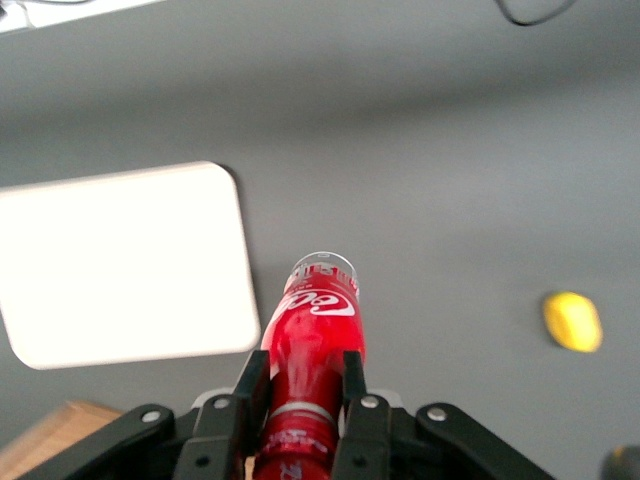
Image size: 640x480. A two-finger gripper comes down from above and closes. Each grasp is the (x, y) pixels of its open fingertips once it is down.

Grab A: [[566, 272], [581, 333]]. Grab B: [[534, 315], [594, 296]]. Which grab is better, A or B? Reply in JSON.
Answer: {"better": "B", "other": "finger_hits_object"}

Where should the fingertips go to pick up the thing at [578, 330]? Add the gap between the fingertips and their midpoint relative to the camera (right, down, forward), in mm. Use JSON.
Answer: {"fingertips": [[539, 323], [597, 314]], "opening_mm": 77, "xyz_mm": [328, 106, 516]}

